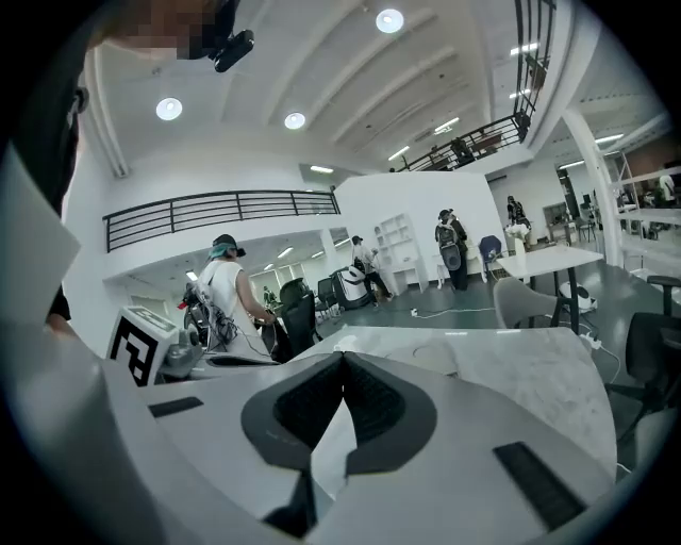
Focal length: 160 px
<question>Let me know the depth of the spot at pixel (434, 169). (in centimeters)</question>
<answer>420.0 centimeters</answer>
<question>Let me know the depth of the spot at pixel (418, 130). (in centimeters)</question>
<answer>532.8 centimeters</answer>
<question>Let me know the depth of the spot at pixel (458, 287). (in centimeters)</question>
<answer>270.8 centimeters</answer>
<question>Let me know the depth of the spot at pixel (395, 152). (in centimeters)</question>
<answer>667.2 centimeters</answer>
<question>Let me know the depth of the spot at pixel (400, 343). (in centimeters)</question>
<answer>67.1 centimeters</answer>
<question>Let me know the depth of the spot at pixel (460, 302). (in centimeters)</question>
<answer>226.8 centimeters</answer>
